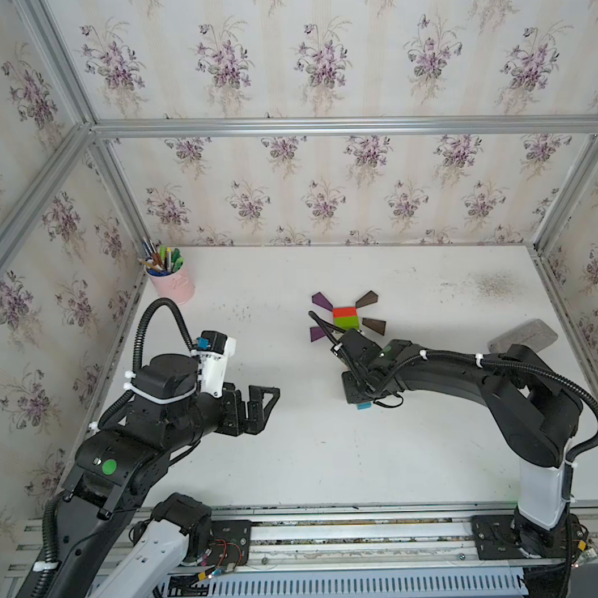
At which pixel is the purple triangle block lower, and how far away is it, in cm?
(319, 299), 107.7 cm
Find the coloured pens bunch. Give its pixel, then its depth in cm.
(160, 261), 104.3 cm
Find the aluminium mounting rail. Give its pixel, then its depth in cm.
(422, 538), 76.2 cm
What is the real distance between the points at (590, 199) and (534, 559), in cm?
83.6
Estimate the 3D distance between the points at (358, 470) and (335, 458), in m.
0.052
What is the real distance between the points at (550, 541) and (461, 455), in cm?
22.3
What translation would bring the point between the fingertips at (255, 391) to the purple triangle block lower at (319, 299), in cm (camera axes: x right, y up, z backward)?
9.1, 14.2, -39.2
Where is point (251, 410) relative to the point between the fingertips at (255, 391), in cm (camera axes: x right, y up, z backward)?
1.3, -0.1, 9.8
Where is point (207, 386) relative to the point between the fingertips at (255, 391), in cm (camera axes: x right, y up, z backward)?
-5.1, 3.1, 9.5
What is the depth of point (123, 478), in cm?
42.8
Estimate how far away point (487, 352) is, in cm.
100.0
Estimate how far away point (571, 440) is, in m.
0.539
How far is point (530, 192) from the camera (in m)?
1.142
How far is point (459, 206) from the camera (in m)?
1.176
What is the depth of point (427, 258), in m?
1.221
